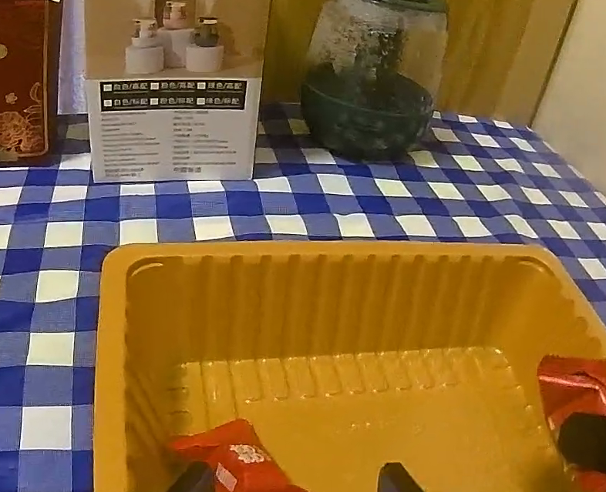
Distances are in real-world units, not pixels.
- How far would I have to move to get from pixel (105, 459) to pixel (523, 57) in a straight line? Reply in plain English.
- 64.8 centimetres or so.
- Which one is closer to the lens, pixel (353, 98) or pixel (105, 459), in this image? Reply in plain English.
- Pixel (105, 459) is closer.
- Who's closer to the camera, pixel (359, 50) or pixel (136, 452)? Reply in plain English.
- Pixel (136, 452), it seems.
- Checking: how far is pixel (34, 57) from my camera right now? Reply in plain English.
- The camera is 39.5 centimetres from pixel (34, 57).
- Is pixel (523, 57) more in the foreground than pixel (459, 229)?
- No.
- how far apart pixel (459, 229) and pixel (359, 50)
Reply in plain English.
- I get 17.2 centimetres.
